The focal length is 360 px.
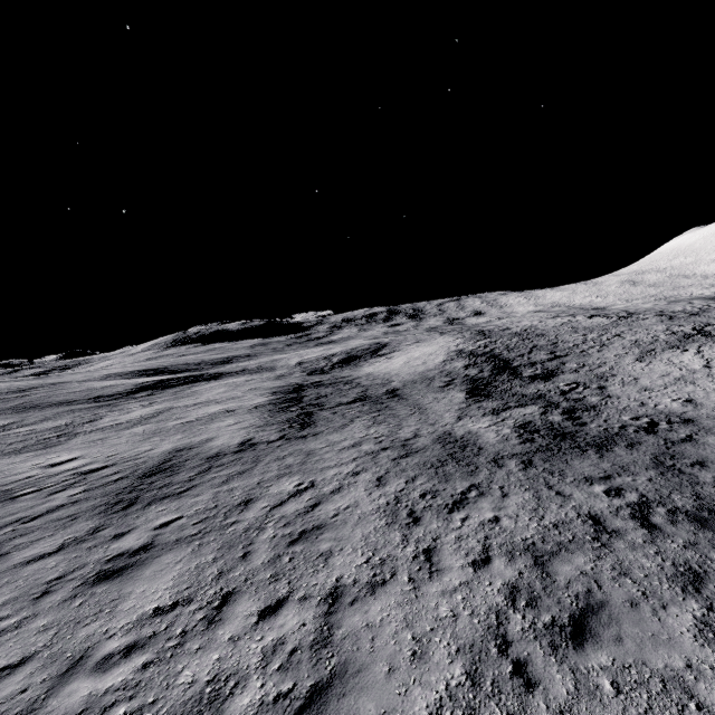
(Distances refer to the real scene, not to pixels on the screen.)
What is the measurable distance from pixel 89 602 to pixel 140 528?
2.84 meters

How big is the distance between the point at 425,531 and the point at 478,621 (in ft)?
8.94

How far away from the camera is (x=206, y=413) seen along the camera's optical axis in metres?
23.7

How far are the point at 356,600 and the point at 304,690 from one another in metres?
1.74

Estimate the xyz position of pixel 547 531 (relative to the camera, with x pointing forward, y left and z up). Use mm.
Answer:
(8062, -4296, -3918)

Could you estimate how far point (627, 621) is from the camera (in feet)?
18.2

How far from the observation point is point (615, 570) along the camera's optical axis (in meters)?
6.68

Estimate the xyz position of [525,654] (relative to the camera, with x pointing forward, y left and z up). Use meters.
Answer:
(5.17, -2.43, -4.29)

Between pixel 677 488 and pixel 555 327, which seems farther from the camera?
pixel 555 327

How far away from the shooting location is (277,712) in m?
4.67

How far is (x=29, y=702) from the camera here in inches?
202

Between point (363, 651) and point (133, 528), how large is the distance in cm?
777

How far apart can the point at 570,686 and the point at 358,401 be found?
1960cm

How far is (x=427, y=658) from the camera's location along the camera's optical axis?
17.2 ft

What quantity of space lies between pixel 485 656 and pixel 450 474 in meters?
6.51

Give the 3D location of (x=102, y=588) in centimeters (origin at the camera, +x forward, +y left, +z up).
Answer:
(755, 539, -487)

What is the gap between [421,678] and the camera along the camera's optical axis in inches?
195

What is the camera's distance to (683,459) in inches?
448

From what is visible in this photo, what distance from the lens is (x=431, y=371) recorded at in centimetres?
3186

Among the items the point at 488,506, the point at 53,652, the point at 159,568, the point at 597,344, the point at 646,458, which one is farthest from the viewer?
the point at 597,344

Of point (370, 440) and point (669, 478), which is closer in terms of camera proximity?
point (669, 478)

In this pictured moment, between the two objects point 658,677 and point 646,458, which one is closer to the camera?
point 658,677

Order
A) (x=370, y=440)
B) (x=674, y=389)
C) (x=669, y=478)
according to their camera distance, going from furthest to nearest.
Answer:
(x=674, y=389), (x=370, y=440), (x=669, y=478)
